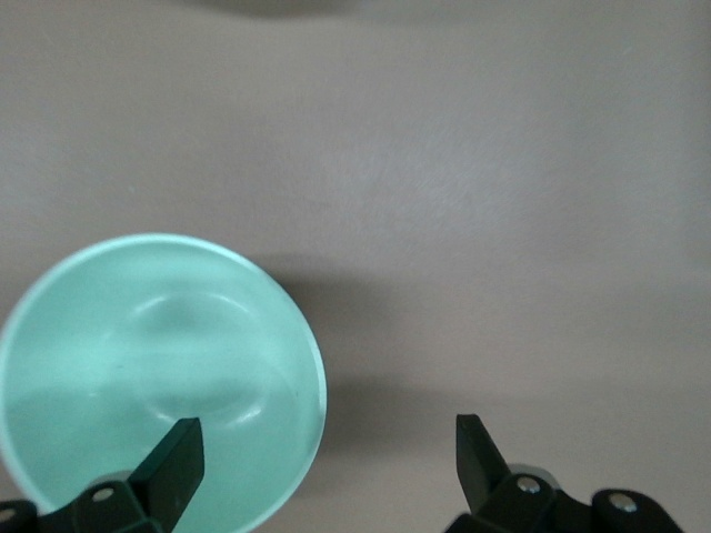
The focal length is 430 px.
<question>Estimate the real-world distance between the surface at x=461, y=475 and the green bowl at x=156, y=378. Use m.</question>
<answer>0.158</answer>
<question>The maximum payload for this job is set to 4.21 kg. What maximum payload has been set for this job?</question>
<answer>The maximum payload for this job is 4.21 kg.</answer>
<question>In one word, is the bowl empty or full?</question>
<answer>Empty</answer>
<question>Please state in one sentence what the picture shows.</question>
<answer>The picture shows a round mint-green bowl on a plain greyish surface, with the black fingers of a gripper visible along the bottom edge.</answer>
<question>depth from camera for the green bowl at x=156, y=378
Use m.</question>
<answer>0.219</answer>
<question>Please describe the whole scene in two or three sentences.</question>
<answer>A smooth, pale green bowl rests on a plain grey-beige surface at the left of the view, and soft shadows fall to its right. Two black gripper fingers with metal screws enter from the bottom, and the left one overlaps the bowl. The rest of the surface is clear of objects.</answer>
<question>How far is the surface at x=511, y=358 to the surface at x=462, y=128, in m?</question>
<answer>0.124</answer>
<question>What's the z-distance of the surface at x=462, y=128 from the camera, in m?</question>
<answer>0.221</answer>
